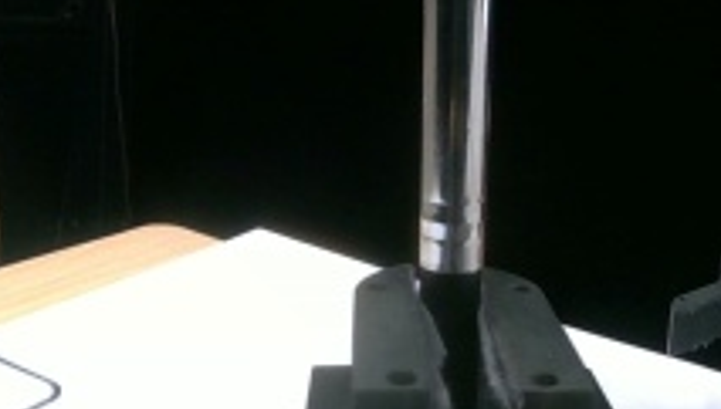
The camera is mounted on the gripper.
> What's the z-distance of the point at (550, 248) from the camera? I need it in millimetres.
1193 millimetres.
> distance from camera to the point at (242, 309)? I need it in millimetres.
461 millimetres.
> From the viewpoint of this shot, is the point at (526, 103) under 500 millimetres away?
No.
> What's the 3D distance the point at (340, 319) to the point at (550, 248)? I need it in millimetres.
793 millimetres.
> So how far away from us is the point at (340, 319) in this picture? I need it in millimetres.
468 millimetres.
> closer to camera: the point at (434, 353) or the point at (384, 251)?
The point at (434, 353).
